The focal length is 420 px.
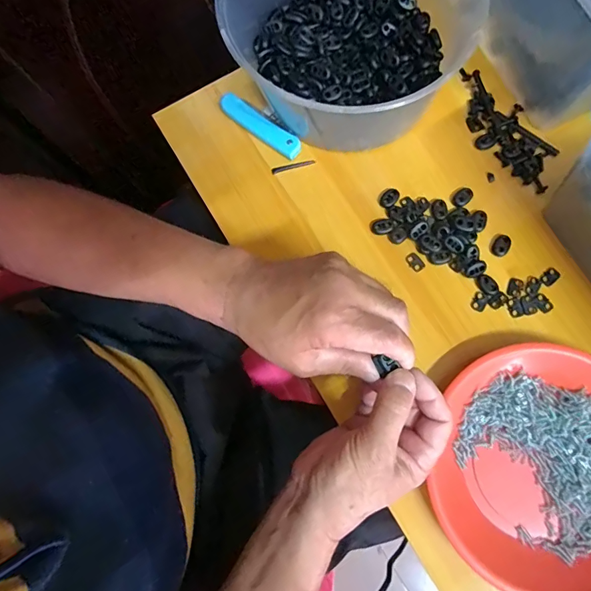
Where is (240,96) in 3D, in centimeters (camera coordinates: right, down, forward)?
(-5.6, -20.8, 44.5)

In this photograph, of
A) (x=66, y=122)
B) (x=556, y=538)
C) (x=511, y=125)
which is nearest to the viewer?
(x=556, y=538)

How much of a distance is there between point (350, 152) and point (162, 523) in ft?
1.22

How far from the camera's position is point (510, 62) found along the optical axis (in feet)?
1.41

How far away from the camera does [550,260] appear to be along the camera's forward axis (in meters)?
0.38

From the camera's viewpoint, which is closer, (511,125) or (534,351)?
(534,351)

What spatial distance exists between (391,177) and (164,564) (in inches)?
15.13

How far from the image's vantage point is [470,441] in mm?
346

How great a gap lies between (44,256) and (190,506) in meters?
0.24

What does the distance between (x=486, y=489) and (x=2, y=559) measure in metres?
0.33

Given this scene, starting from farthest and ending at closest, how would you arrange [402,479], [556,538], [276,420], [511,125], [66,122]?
[66,122] → [276,420] → [511,125] → [556,538] → [402,479]

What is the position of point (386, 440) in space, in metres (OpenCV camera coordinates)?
(0.060, 0.094, 0.267)

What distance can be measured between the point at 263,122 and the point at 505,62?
267 millimetres

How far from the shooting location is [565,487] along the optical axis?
32.7 cm

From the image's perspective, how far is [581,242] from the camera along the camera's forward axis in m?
0.35

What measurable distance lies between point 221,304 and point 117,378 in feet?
0.50

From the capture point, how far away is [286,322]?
271 mm

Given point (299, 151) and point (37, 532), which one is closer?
point (37, 532)

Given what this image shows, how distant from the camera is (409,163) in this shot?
0.41 m

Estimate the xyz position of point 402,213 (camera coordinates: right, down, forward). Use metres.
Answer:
(0.105, -0.080, 0.400)

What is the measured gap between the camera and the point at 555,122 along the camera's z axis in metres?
0.41

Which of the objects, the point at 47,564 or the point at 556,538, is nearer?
the point at 47,564

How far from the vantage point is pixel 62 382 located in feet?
1.08
